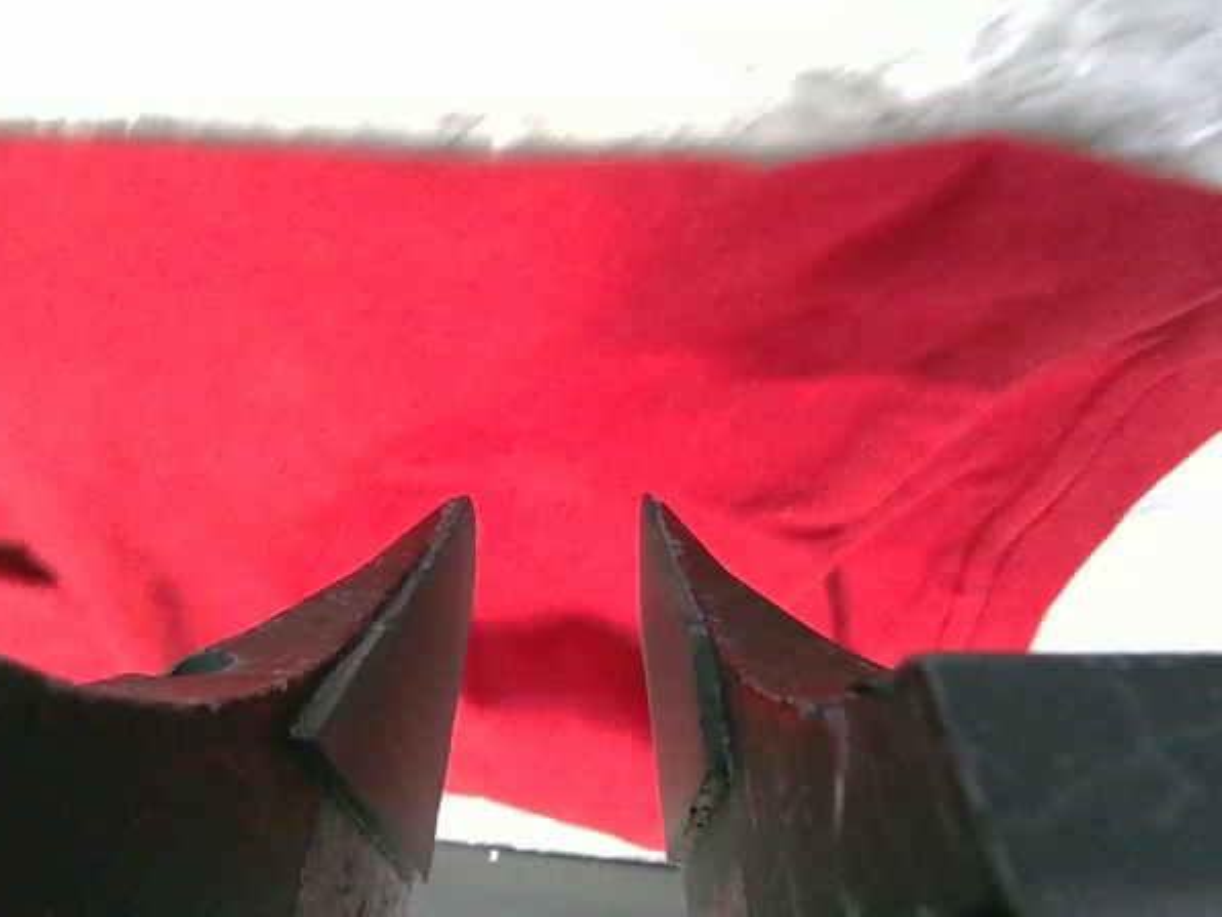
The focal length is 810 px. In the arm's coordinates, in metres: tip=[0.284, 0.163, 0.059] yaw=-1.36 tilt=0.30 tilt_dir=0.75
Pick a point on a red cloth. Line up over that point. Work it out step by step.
Red cloth: pixel (208, 368)
Where the gripper would land: (589, 395)
Gap right in the image ≈ -0.091 m
Gap up in the image ≈ 0.001 m
Image right, in the arm's axes = (cos(yaw), sin(yaw)) = (cos(-1.36), sin(-1.36)) = (0.209, -0.978)
Image up, in the arm's axes = (-sin(yaw), cos(yaw)) = (0.978, 0.209)
Move = gap right × image right + gap up × image up = -0.091 × (0.209, -0.978) + 0.001 × (0.978, 0.209) = (-0.018, 0.089) m
Goal = tip + move = (0.284, 0.163) + (-0.018, 0.089) = (0.266, 0.252) m
Length of the move = √((-0.018)² + 0.089²) = 0.091 m
Lined up before moving (within 0.02 m)? 0.091 ≥ 0.02, so no
